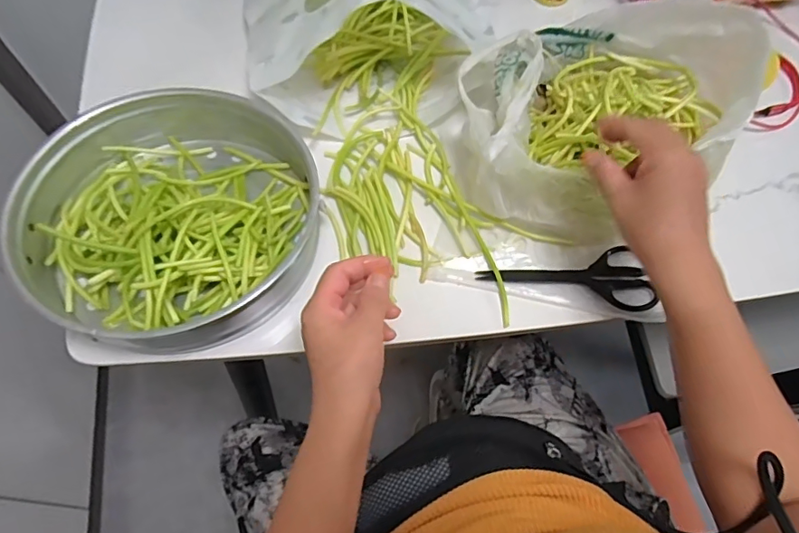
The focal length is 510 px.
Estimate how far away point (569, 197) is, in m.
0.431
